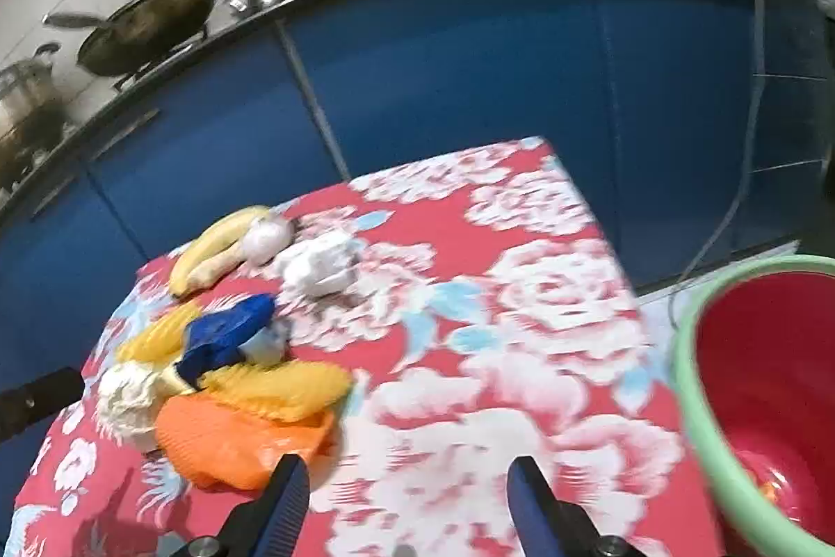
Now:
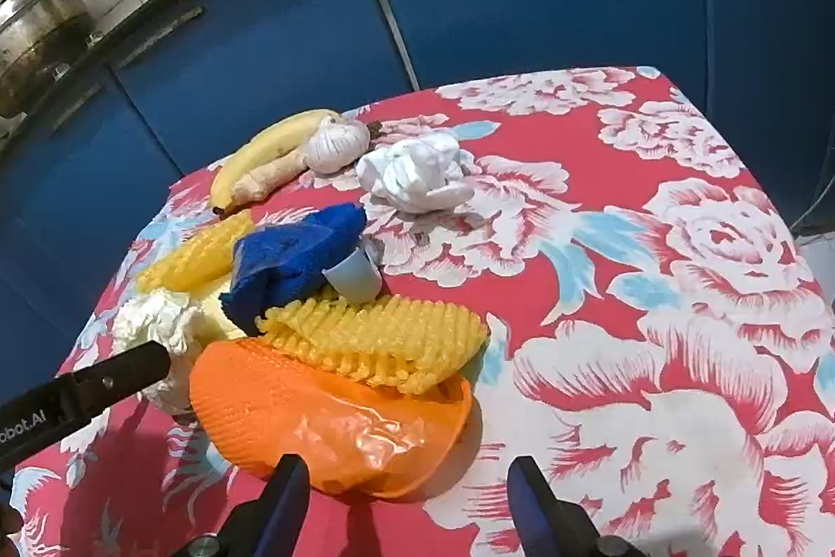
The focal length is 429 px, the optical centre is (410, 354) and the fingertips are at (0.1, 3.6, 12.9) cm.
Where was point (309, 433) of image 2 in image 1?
[229, 451]
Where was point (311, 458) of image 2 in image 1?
[229, 466]
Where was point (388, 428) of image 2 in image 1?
[275, 444]
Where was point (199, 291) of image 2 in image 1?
[160, 362]
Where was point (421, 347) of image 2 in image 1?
[295, 392]
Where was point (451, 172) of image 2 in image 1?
[338, 264]
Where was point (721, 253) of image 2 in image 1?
[544, 300]
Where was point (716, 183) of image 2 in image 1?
[557, 240]
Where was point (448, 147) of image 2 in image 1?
[338, 243]
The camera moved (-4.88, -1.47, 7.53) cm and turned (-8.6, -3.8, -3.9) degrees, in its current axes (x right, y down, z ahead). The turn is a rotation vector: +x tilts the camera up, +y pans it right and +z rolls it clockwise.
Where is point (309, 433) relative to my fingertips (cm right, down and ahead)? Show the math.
Same point in image 1: (229, 451)
Lens distortion: too large to triangulate
Depth by eye ≈ 14.2 cm
Right of the camera ≈ -3.5 cm
Down from the camera ≈ 2.7 cm
Offset = (right, down, depth) − fingertips = (-3.5, 2.7, 14.2) − (0.1, 3.6, 12.9) = (-3.6, -0.9, 1.3) cm
Between the fingers? maybe
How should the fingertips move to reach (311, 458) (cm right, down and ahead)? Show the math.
Same point in image 1: (229, 466)
Lens distortion: too large to triangulate
Depth by eye ≈ 14.0 cm
Right of the camera ≈ -3.4 cm
Down from the camera ≈ 3.5 cm
Offset = (right, down, depth) − fingertips = (-3.4, 3.5, 14.0) − (0.1, 3.6, 12.9) = (-3.5, -0.1, 1.1) cm
Between the fingers? maybe
